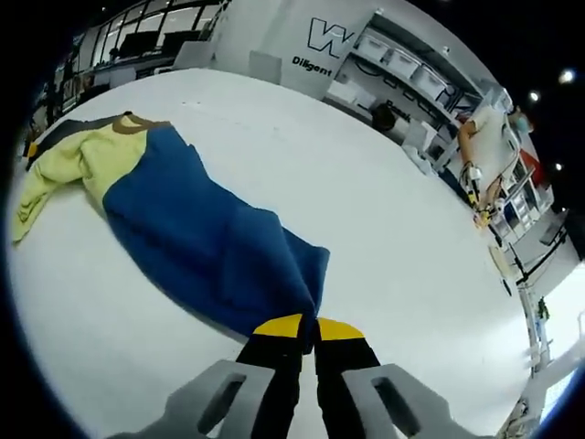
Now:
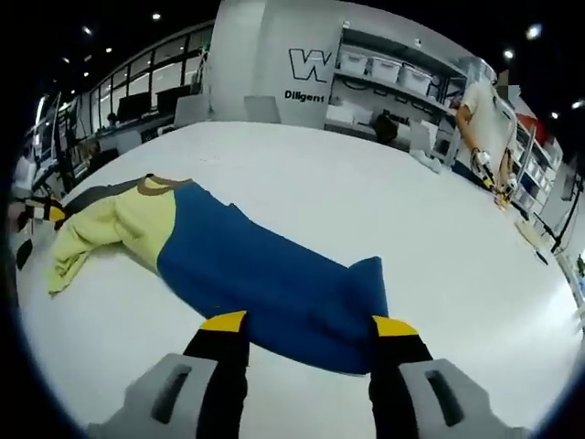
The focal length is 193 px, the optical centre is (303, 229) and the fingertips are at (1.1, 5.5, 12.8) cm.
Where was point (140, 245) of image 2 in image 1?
[94, 185]
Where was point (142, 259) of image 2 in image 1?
[94, 200]
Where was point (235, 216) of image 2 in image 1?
[194, 164]
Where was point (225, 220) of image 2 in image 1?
[184, 167]
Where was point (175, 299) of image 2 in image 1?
[115, 246]
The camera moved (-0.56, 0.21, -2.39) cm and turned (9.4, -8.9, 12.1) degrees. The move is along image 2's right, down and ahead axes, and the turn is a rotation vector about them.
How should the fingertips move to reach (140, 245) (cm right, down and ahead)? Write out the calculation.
Match in image 1: (94, 185)
Lens distortion: too large to triangulate
Depth by eye ≈ 15.0 cm
Right of the camera ≈ -17.2 cm
Down from the camera ≈ 1.7 cm
From the fingertips = (right, down, depth) - fingertips = (-17.2, 1.7, 15.0) - (1.1, 5.5, 12.8) = (-18.3, -3.8, 2.2) cm
If I closed now, would that point be between the fingertips? no
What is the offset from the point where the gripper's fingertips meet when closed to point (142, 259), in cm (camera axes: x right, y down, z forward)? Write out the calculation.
Match in image 1: (94, 200)
Lens distortion: too large to triangulate
Depth by eye ≈ 15.8 cm
Right of the camera ≈ -18.0 cm
Down from the camera ≈ 3.3 cm
From the fingertips = (right, down, depth) - fingertips = (-18.0, 3.3, 15.8) - (1.1, 5.5, 12.8) = (-19.1, -2.2, 3.0) cm
If I closed now, would that point be between the fingertips? no
